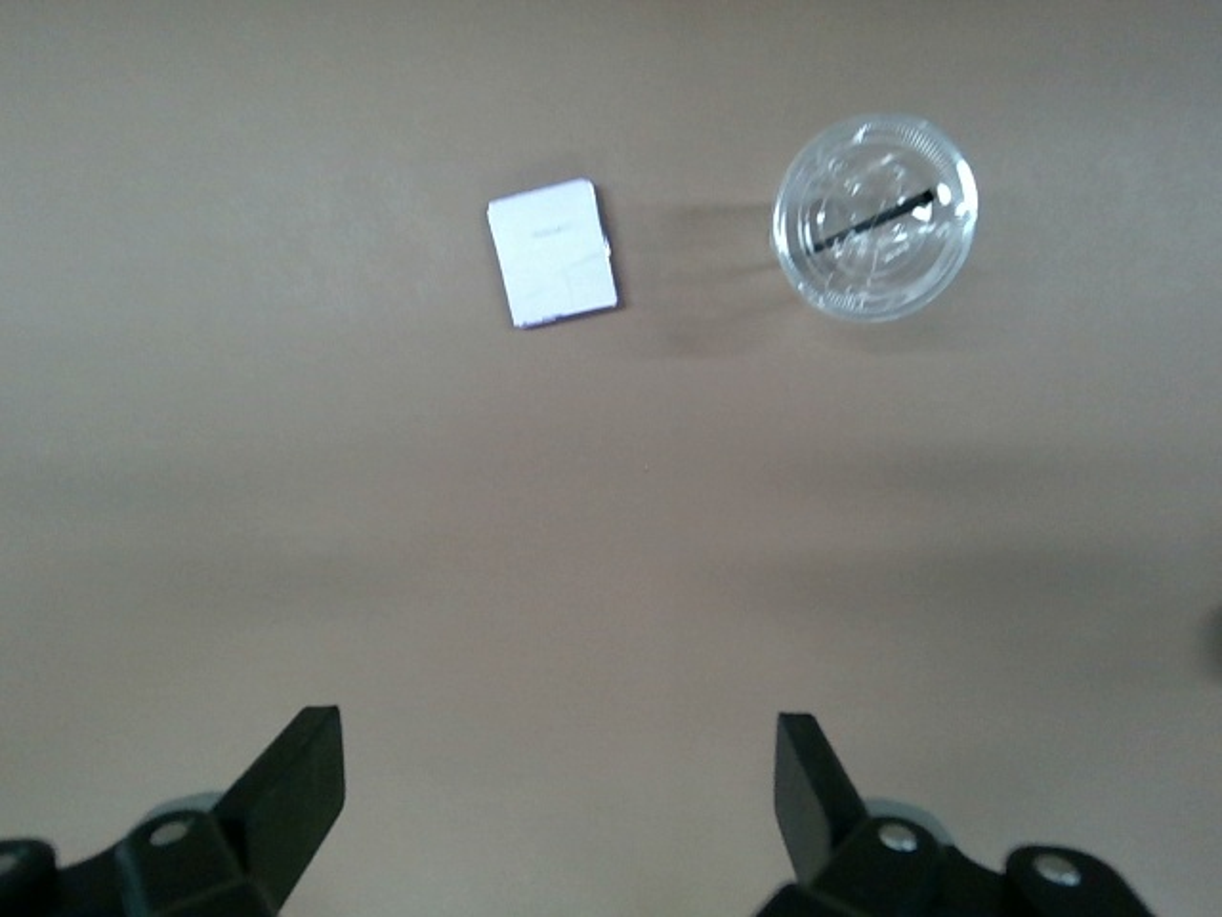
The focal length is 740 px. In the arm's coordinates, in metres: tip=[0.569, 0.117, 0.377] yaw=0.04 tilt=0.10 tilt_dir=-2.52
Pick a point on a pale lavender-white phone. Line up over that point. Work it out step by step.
Pale lavender-white phone: pixel (552, 253)
Going straight down, the gripper lands at: (640, 453)
Gap right in the image: about -0.058 m
Gap up in the image: about 0.141 m
Image right, in the arm's axes = (cos(yaw), sin(yaw)) = (cos(0.04), sin(0.04)) = (0.999, 0.040)
Image up, in the arm's axes = (-sin(yaw), cos(yaw)) = (-0.040, 0.999)
Move = gap right * image right + gap up * image up = -0.058 * (0.999, 0.040) + 0.141 * (-0.040, 0.999) = (-0.064, 0.139) m
New position = tip + move = (0.569, 0.117) + (-0.064, 0.139) = (0.505, 0.256) m
Length of the move = sqrt((-0.064)^2 + 0.139^2) = 0.153 m
Lined up before the move (within 0.02 m)? 0.153 >= 0.02, so no
